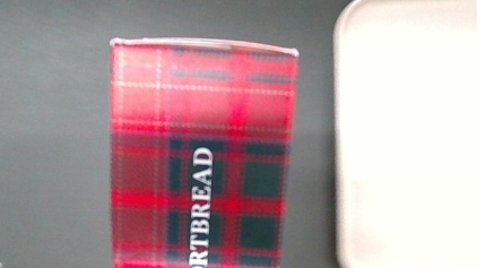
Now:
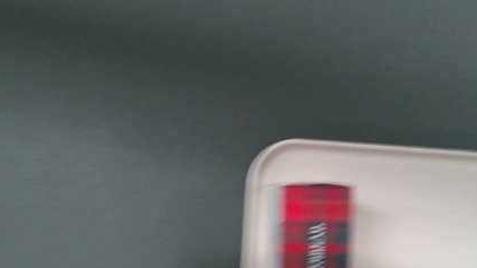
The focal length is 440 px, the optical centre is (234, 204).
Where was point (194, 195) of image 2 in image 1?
hidden
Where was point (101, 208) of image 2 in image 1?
hidden
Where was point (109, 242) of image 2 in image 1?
hidden
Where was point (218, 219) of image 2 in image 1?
[310, 76]
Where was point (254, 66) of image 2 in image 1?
out of view
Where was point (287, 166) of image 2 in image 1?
[366, 20]
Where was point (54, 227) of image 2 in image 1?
hidden
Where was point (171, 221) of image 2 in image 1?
hidden
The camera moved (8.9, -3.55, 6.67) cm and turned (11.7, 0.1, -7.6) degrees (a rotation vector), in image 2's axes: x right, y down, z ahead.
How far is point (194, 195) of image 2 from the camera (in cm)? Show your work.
Match in image 1: hidden, so can't triangulate
Depth ≈ 34.0 cm
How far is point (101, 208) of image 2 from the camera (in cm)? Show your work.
Match in image 1: hidden, so can't triangulate
Depth ≈ 33.7 cm
